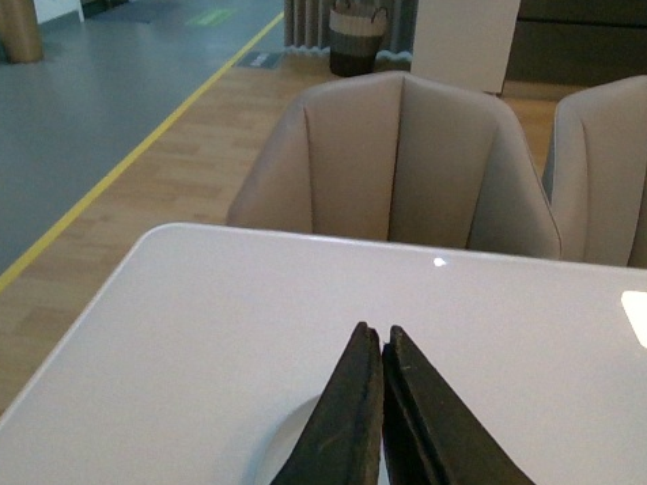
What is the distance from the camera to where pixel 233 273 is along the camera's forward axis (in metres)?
0.714

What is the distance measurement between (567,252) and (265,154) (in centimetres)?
46.8

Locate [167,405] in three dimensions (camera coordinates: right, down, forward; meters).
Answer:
(-0.151, 0.158, 0.529)

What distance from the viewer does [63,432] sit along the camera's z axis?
0.504 meters

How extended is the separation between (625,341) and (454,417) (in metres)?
0.626

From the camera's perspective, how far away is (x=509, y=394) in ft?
1.777

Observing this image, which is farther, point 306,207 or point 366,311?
point 306,207

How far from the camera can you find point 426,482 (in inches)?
2.71

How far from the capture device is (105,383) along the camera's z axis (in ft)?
1.815

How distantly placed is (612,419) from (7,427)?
57.0 cm

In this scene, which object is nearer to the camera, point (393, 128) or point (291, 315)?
point (291, 315)

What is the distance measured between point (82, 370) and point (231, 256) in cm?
25.1

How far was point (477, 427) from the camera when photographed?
0.074m

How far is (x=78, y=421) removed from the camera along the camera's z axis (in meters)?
0.514

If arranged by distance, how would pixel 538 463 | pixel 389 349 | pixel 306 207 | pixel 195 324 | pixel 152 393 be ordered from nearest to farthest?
pixel 389 349, pixel 538 463, pixel 152 393, pixel 195 324, pixel 306 207

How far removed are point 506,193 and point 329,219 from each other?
0.270 meters

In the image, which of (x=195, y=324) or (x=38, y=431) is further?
(x=195, y=324)

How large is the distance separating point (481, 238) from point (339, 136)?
0.873 ft

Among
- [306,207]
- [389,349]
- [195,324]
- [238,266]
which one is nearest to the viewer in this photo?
[389,349]

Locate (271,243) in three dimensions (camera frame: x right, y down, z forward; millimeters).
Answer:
(-75, 1, 780)

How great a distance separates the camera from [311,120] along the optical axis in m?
0.801

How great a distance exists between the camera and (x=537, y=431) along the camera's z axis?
503 mm

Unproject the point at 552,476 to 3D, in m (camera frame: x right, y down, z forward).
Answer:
(0.196, 0.200, 0.464)
